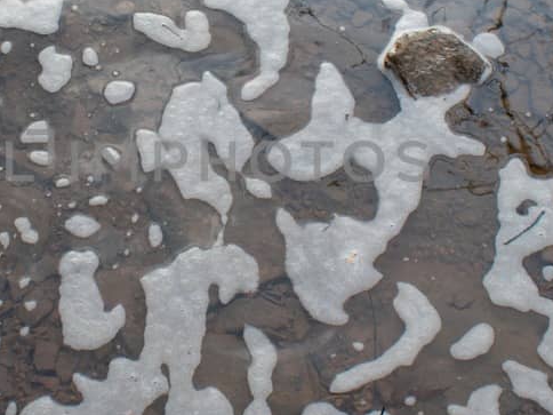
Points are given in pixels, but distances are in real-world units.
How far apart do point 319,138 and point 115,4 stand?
955mm

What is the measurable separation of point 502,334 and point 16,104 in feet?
5.82

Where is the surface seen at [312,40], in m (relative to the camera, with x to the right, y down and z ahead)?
(0.13, -0.64, 3.64)

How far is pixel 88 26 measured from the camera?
3.51 metres

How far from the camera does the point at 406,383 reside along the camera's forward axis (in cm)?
288

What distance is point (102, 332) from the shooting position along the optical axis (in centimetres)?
286

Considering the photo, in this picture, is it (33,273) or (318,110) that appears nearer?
(33,273)

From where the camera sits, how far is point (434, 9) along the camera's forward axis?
3764 millimetres

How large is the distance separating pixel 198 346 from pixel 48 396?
0.47m

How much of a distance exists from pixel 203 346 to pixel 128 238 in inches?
17.4

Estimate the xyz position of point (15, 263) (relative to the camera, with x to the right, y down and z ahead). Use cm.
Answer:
(-83, 18, 293)

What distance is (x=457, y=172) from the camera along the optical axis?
11.0 feet

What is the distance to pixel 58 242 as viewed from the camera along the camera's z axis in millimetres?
2994

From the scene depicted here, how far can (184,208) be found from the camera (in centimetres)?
315

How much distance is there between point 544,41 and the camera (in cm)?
370

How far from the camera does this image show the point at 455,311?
3.05 m

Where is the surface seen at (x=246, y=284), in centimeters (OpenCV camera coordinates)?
(-11, 24, 304)

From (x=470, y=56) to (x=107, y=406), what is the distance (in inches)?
72.9

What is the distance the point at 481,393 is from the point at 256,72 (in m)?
1.38
